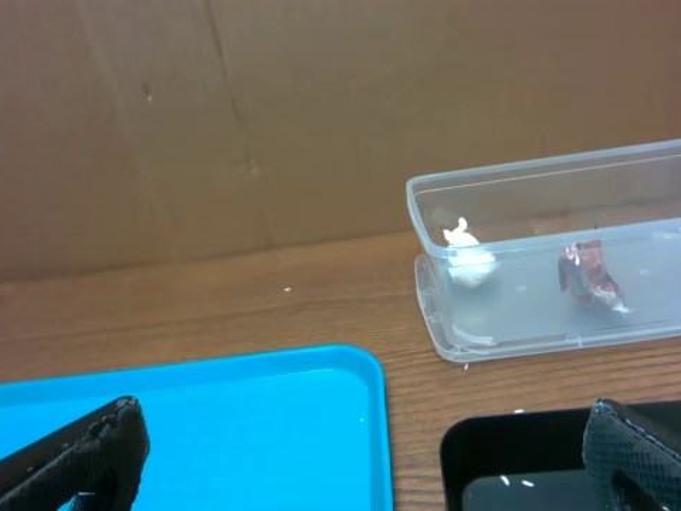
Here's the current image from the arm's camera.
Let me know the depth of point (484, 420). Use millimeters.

263 millimeters

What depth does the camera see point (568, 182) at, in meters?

0.480 meters

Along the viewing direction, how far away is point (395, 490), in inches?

11.2 inches

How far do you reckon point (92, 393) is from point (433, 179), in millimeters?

383 millimeters

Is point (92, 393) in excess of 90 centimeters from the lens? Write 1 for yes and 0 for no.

0

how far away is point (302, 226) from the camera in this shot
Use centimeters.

63.8 centimeters

